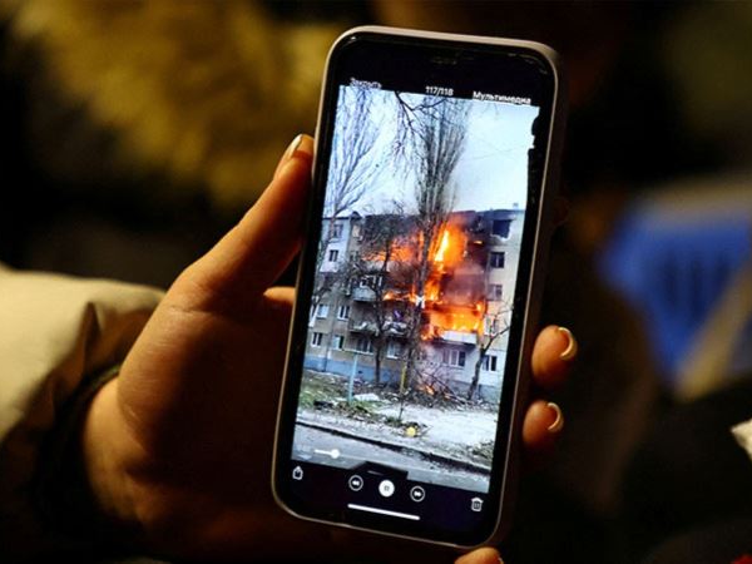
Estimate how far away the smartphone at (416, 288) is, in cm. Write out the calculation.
Opposite edges: (452, 32), (386, 534)
Physical span across the view ~ 21.7 cm
Span in pixels = sqrt((452 - 386)**2 + (534 - 32)**2) = 506 px
Focal length ~ 1110 px
Distance from the camera = focal length * physical span / span in pixels = 1110 * 21.7 / 506 = 47.6 cm
